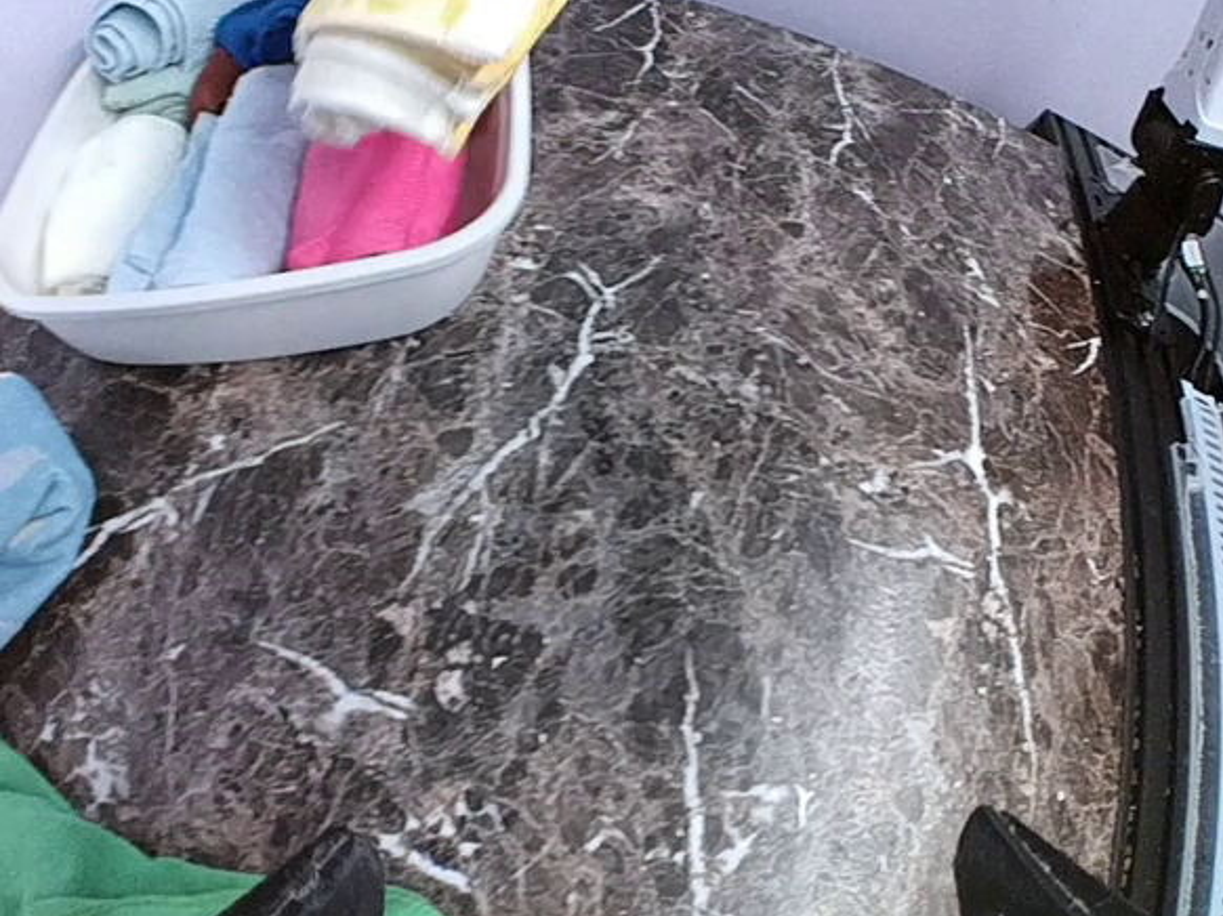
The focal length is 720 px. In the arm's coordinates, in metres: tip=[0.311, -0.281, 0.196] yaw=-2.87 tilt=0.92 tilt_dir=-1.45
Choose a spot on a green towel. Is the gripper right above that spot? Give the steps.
Green towel: pixel (91, 906)
Where the gripper would land: (575, 850)
Offset right in the picture ≈ -0.175 m
Offset up in the picture ≈ -0.045 m
Picture right, in the arm's axes = (cos(yaw), sin(yaw)) = (cos(-2.87), sin(-2.87)) = (-0.963, -0.268)
Picture up, in the arm's axes = (-sin(yaw), cos(yaw)) = (0.268, -0.963)
Move = offset right · picture right + offset up · picture up = -0.175 · (-0.963, -0.268) + (-0.045) · (0.268, -0.963) = (0.156, 0.090) m
New position = tip + move = (0.311, -0.281) + (0.156, 0.090) = (0.467, -0.191) m
Length of the move = √(0.156² + 0.090²) = 0.180 m
Lined up (within 0.02 m)? 0.180 ≥ 0.02, so no
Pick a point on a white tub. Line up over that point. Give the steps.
White tub: pixel (375, 297)
Where the gripper would land: (575, 850)
Offset right in the picture ≈ -0.098 m
Offset up in the picture ≈ 0.207 m
Picture right, in the arm's axes = (cos(yaw), sin(yaw)) = (cos(-2.87), sin(-2.87)) = (-0.963, -0.268)
Picture up, in the arm's axes = (-sin(yaw), cos(yaw)) = (0.268, -0.963)
Move = offset right · picture right + offset up · picture up = -0.098 · (-0.963, -0.268) + 0.207 · (0.268, -0.963) = (0.150, -0.173) m
New position = tip + move = (0.311, -0.281) + (0.150, -0.173) = (0.461, -0.454) m
Length of the move = √(0.150² + (-0.173)²) = 0.229 m
Lined up already (within 0.02 m)? 0.229 ≥ 0.02, so no
